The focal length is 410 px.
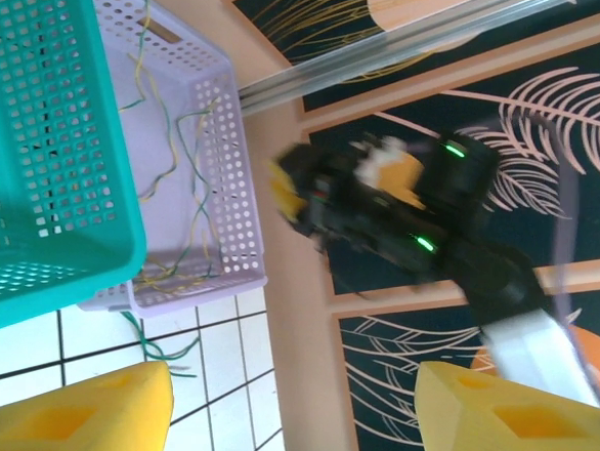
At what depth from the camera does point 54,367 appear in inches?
13.71

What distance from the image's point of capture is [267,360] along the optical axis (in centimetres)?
68.8

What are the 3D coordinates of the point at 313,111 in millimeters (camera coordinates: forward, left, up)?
(778, -26, 218)

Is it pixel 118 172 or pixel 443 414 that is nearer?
pixel 443 414

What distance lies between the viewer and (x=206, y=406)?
0.52m

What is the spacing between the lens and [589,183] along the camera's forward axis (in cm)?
59.2

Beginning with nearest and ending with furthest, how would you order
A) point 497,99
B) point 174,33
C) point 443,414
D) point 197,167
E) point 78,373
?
point 443,414, point 78,373, point 174,33, point 197,167, point 497,99

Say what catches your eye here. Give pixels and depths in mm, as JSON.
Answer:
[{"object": "teal basket", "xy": [24, 262], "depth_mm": 323}]

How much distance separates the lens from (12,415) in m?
0.07

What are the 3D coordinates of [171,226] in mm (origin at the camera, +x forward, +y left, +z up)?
(525, 168, -1)

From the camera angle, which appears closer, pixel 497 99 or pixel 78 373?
pixel 78 373

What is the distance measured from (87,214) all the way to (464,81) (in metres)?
0.60

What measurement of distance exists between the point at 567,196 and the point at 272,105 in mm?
530

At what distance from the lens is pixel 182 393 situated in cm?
48.8

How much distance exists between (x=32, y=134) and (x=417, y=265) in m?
0.35

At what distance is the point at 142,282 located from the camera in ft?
1.50

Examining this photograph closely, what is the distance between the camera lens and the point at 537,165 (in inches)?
24.44

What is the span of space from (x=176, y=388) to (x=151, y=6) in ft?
1.45
